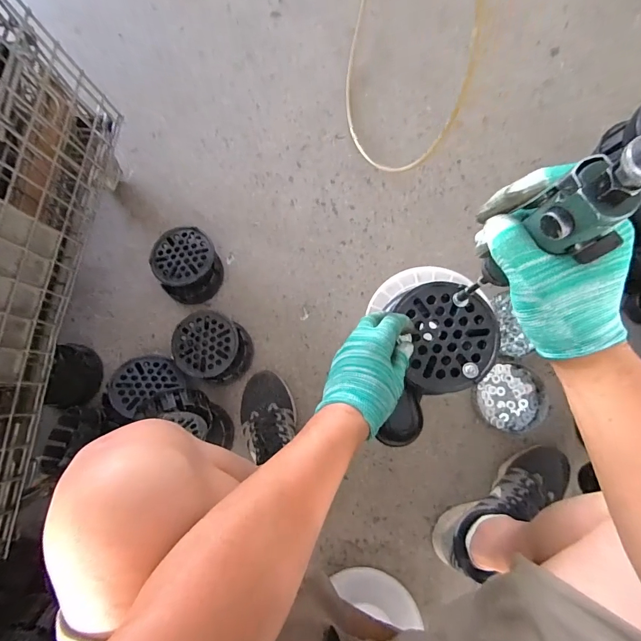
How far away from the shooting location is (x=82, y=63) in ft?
2.912

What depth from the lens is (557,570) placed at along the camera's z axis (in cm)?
34.9

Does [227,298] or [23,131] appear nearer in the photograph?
[23,131]

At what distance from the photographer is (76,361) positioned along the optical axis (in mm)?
751

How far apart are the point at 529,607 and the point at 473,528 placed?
0.271 metres

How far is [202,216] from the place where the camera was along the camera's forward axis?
0.834m

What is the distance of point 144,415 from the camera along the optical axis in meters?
0.615

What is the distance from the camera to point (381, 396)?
371 millimetres

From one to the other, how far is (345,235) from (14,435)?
0.694m

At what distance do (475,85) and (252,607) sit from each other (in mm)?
1030

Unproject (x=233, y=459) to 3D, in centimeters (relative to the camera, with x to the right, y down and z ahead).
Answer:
(-9.1, 14.6, 37.7)

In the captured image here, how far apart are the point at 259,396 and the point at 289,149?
1.852ft

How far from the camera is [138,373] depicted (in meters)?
0.700

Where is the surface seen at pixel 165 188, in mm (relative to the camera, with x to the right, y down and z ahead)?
(-361, -305, 843)

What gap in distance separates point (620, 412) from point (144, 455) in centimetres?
33.3

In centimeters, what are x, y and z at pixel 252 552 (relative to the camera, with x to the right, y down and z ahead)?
(-4.3, 14.8, 22.9)

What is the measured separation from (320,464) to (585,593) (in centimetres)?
26.0

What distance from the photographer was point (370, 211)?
0.805 meters

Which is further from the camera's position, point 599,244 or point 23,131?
point 23,131

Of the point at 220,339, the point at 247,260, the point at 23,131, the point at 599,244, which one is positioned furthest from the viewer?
the point at 247,260

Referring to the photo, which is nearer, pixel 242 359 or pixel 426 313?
pixel 426 313

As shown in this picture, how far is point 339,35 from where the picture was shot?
2.884 ft

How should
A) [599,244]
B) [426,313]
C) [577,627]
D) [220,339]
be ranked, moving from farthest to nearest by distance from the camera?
[220,339], [426,313], [577,627], [599,244]
